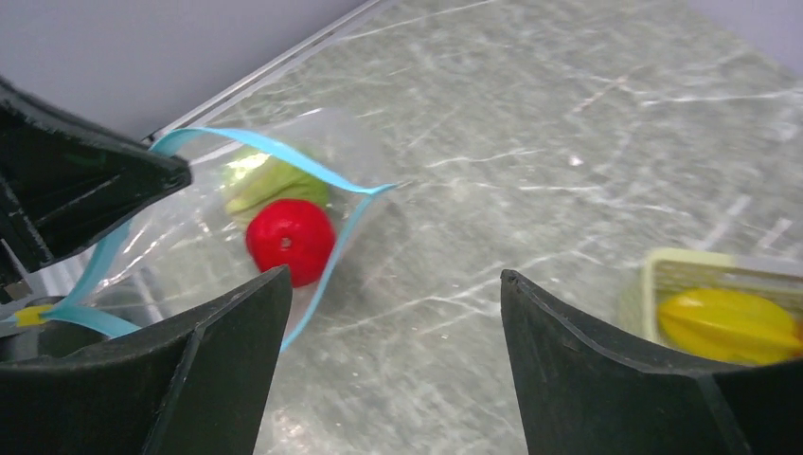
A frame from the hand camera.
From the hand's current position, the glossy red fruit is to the left.
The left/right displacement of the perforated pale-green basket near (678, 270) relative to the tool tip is 219 mm to the right.
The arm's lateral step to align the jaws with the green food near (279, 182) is 103 mm to the left.
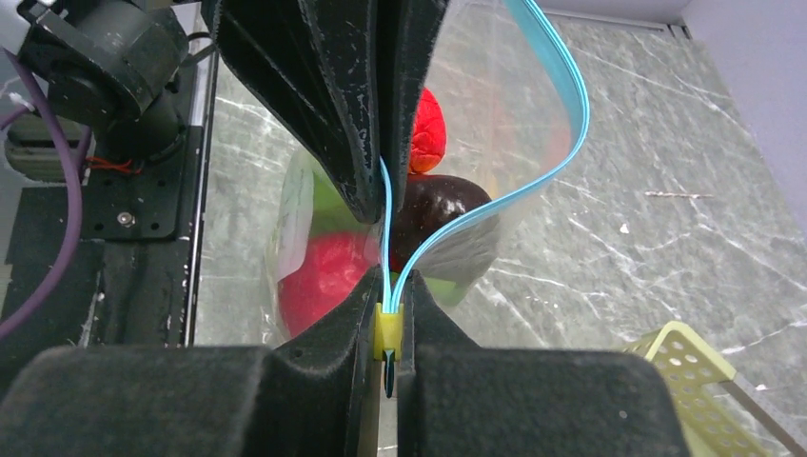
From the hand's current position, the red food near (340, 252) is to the left.
